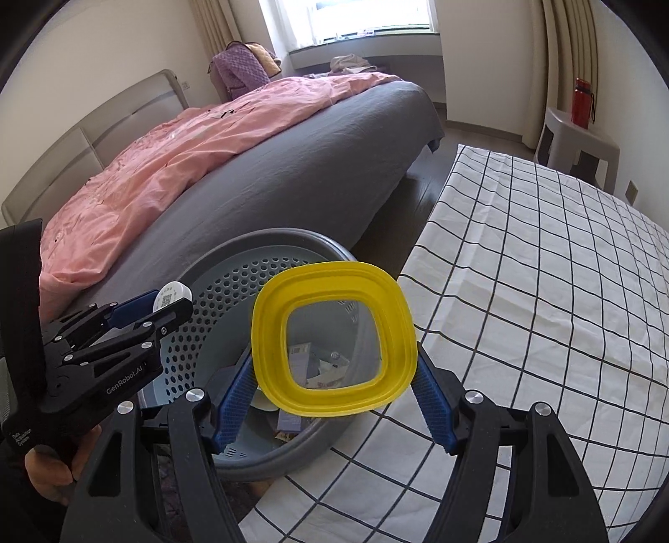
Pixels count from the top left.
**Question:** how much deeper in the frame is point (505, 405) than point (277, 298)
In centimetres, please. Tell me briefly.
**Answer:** 2.3 cm behind.

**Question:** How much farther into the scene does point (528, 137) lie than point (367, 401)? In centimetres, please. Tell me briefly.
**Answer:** Roughly 102.1 cm.

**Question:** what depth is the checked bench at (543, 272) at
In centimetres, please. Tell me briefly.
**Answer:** Around 20.4 cm.

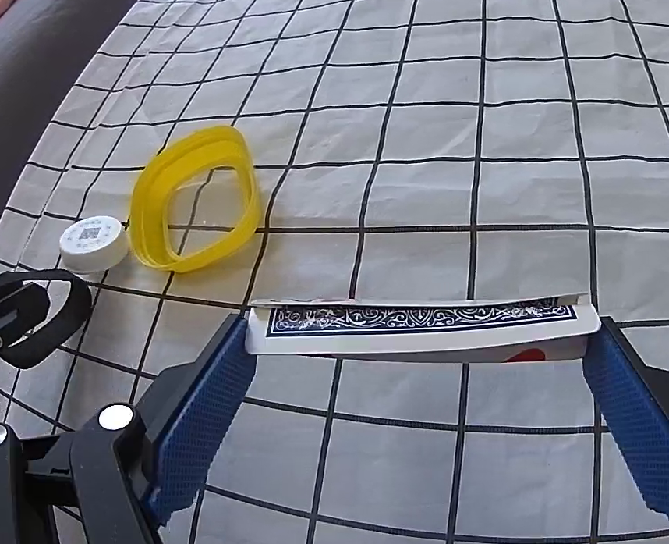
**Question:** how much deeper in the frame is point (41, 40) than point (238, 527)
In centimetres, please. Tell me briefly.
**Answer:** 35.6 cm behind.

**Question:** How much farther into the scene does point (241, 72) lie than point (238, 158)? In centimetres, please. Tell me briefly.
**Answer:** Roughly 6.7 cm.

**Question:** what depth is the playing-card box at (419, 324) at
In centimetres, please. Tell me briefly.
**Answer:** Around 11.0 cm.

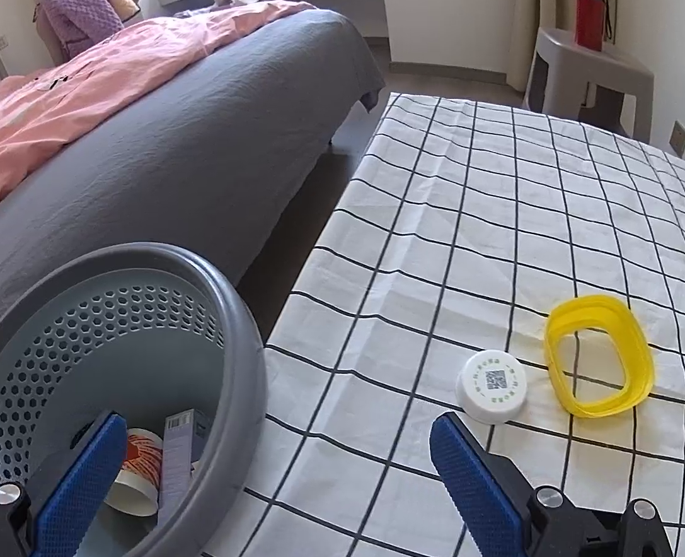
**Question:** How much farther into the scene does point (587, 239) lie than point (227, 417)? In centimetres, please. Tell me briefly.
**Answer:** Roughly 10.3 cm.

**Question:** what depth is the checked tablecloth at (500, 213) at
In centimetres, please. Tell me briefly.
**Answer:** Around 29.2 cm.

